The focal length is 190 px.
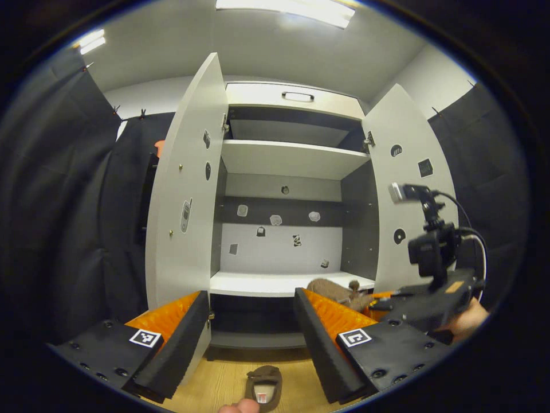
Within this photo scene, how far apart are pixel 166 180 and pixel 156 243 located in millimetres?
78

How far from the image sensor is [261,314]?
0.577m

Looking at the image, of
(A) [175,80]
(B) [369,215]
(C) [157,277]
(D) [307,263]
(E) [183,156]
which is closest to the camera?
(C) [157,277]

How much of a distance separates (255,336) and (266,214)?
1.651 feet

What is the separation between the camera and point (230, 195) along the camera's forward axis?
2.320 feet

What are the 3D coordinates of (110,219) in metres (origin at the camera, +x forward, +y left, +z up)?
(0.642, 0.814, -0.071)

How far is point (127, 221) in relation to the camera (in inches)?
28.70

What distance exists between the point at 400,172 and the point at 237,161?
0.514m

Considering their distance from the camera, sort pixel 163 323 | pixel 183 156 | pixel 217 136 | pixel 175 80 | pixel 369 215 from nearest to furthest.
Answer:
pixel 163 323
pixel 183 156
pixel 217 136
pixel 369 215
pixel 175 80

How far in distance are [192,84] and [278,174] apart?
1.830 feet

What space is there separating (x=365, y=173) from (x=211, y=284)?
59.8cm

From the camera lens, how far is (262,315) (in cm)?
57.4

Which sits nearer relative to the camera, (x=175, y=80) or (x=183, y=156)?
(x=183, y=156)

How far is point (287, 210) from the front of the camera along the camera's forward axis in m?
0.726

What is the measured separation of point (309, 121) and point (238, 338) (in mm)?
823

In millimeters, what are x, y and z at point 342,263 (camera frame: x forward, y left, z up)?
(680, -283, -256)

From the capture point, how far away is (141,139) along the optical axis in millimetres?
817

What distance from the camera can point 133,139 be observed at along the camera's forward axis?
0.781 m

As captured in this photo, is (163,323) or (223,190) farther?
(223,190)

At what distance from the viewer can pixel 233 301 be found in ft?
1.985

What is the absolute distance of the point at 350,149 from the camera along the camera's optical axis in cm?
62.5

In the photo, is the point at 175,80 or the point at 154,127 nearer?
the point at 154,127

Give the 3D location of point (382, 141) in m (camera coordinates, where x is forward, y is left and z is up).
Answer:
(0.425, -0.313, 0.206)
